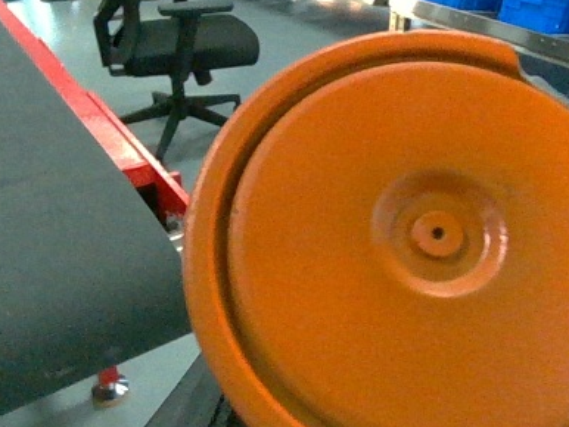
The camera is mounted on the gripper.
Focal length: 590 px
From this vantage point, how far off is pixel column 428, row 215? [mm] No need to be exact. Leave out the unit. 65
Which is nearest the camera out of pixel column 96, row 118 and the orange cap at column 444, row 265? orange cap at column 444, row 265
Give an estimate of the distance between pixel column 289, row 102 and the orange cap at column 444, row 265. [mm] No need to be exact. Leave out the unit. 25
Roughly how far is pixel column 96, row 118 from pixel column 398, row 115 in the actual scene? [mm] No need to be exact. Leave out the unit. 696
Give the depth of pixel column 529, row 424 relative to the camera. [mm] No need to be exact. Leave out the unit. 64
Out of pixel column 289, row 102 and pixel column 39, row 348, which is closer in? pixel column 289, row 102
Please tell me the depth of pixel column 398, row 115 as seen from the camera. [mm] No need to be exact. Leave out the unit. 63
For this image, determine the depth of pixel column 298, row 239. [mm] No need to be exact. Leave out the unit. 66
